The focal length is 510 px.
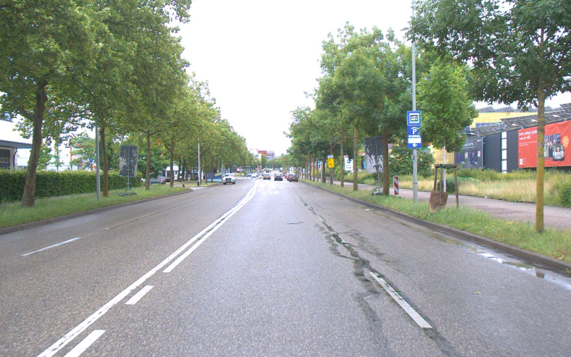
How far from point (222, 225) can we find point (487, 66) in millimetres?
8307

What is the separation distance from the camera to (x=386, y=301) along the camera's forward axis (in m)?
6.25

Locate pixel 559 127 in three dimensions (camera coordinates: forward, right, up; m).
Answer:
(39.06, 21.02, 3.74)

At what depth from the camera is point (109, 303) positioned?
20.2ft

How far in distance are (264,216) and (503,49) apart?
975 cm

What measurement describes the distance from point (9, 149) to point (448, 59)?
5612 cm

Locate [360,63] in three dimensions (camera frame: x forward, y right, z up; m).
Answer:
(25.58, 3.77, 5.50)

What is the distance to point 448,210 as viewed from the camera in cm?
1629

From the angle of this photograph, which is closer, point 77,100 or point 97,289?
point 97,289

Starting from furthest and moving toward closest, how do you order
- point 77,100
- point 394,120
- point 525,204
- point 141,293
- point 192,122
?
point 192,122
point 77,100
point 394,120
point 525,204
point 141,293

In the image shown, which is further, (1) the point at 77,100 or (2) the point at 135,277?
(1) the point at 77,100

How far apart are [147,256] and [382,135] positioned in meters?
19.6

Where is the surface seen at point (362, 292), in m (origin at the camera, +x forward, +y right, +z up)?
(6.81, 1.02, -1.44)

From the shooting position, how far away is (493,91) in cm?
1216

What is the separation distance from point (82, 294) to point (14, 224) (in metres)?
12.1

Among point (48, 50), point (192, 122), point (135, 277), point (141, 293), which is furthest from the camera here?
point (192, 122)

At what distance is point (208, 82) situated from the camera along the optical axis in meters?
53.1

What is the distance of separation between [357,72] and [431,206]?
9.90 meters

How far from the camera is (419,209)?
1837 centimetres

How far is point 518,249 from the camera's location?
1030 cm

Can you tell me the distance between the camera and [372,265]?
875cm

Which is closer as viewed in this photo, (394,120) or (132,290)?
(132,290)

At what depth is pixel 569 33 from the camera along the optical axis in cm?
989
